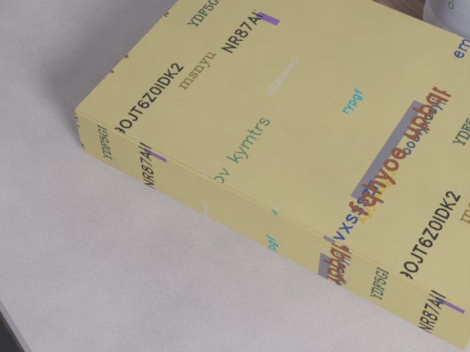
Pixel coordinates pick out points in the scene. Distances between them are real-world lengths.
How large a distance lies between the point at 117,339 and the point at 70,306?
2.3 cm

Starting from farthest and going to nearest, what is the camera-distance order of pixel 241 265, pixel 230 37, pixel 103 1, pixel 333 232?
pixel 103 1
pixel 230 37
pixel 241 265
pixel 333 232

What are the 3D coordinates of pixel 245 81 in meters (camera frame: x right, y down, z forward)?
(0.004, -0.039, 0.369)

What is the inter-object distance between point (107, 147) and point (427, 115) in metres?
0.13

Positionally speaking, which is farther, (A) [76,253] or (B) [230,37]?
(B) [230,37]

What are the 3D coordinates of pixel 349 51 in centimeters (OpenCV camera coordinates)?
(4.8, -5.3, 37.9)

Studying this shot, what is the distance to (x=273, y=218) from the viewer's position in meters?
0.34

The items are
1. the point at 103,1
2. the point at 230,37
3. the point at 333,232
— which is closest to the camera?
the point at 333,232

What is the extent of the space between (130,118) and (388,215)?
10.9 centimetres

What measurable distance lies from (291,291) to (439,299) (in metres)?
0.06

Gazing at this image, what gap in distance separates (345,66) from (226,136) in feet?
0.20

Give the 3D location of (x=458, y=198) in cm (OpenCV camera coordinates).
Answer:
(8.3, 0.8, 33.5)

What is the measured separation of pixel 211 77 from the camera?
0.37 metres

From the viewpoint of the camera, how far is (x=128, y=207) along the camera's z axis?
1.202 ft

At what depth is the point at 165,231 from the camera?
0.36 meters

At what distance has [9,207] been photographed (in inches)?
14.44

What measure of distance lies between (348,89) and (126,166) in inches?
3.79

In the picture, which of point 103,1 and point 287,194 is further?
point 103,1

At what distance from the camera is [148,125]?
0.36 meters

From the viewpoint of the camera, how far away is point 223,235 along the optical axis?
0.36 metres

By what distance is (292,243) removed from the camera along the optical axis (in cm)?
34.0

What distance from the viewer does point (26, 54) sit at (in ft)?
1.37
